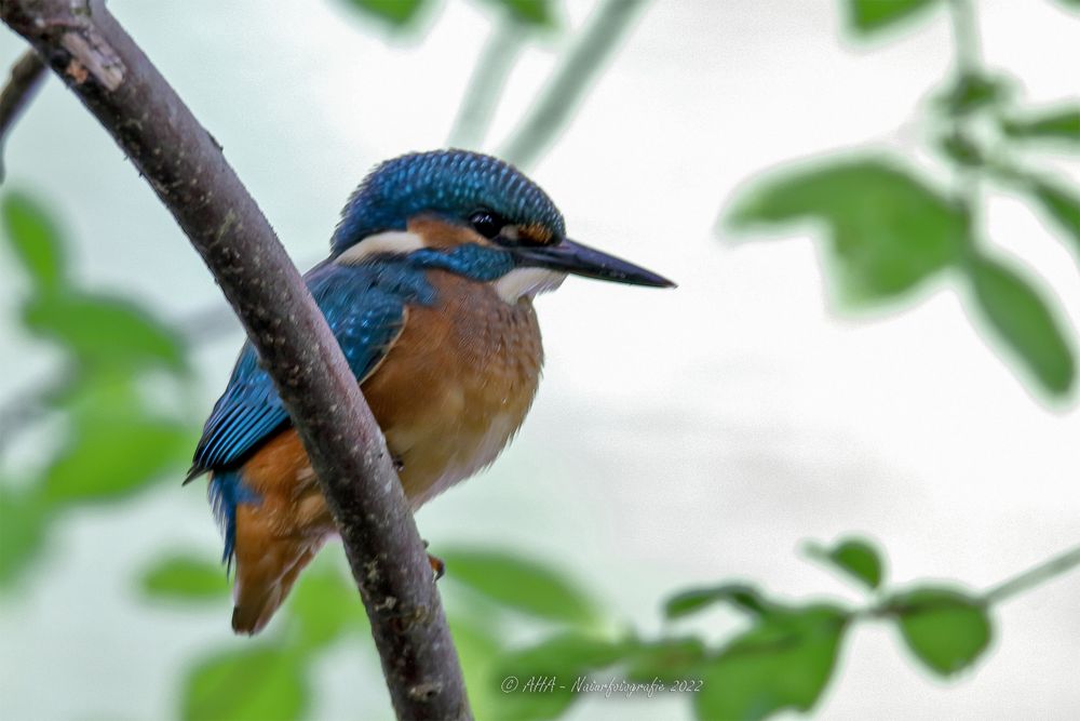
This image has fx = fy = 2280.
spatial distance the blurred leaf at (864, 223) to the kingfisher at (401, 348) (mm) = 118
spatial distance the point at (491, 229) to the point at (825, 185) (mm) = 118
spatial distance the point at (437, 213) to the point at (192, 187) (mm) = 190
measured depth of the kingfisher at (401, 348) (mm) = 538
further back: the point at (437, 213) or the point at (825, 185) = point at (437, 213)
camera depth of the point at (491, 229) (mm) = 576
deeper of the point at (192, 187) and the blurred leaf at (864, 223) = blurred leaf at (864, 223)
